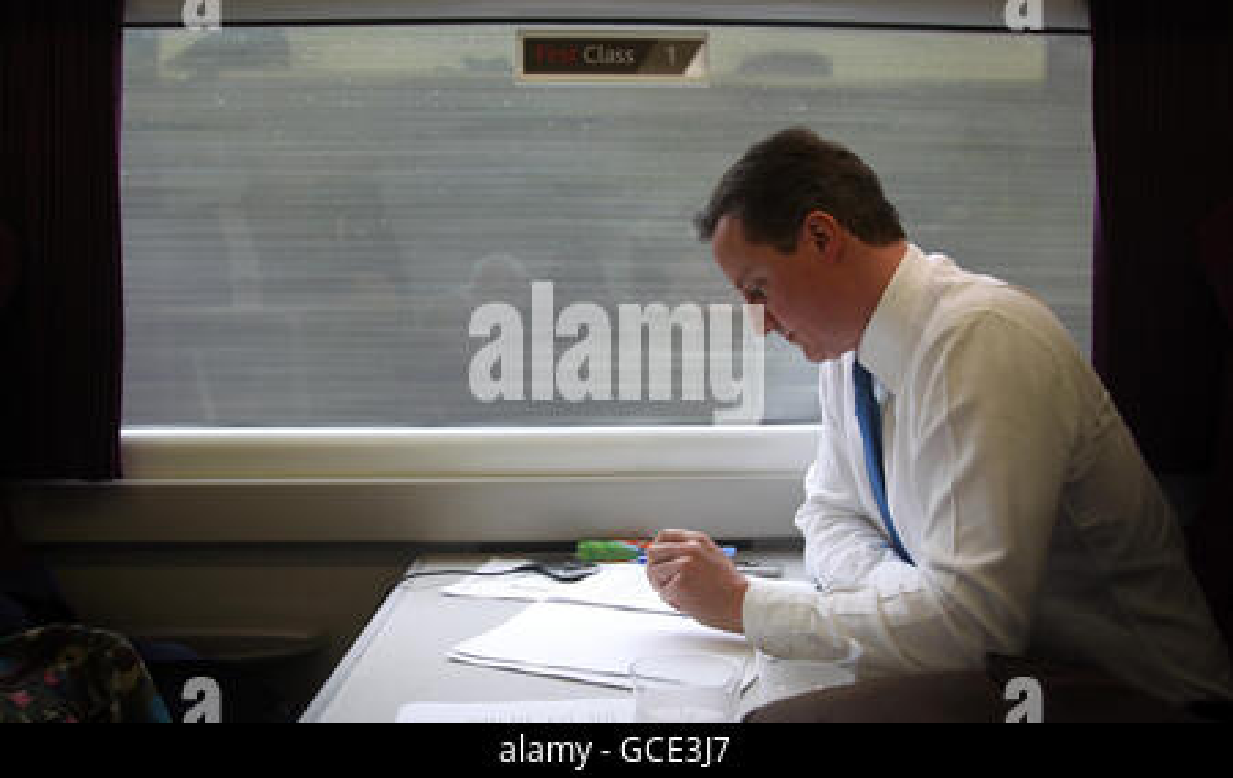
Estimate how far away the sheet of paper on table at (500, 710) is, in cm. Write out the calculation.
Opposite edges: (397, 710), (635, 709)
Physical size: about 26.1 cm
Size in the image = sqrt((635 - 397)^2 + (710 - 709)^2) = 238 px
Focal length: about 940 px
Depth = focal length * physical size / size in the image = 940 * 26.1 / 238 = 103.1 cm
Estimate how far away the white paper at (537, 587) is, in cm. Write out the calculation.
Opposite edges: (442, 589), (673, 608)
Physical size: about 38.1 cm
Size in the image = sqrt((673 - 442)^2 + (608 - 589)^2) = 232 px
Depth = focal length * physical size / size in the image = 940 * 38.1 / 232 = 154.4 cm
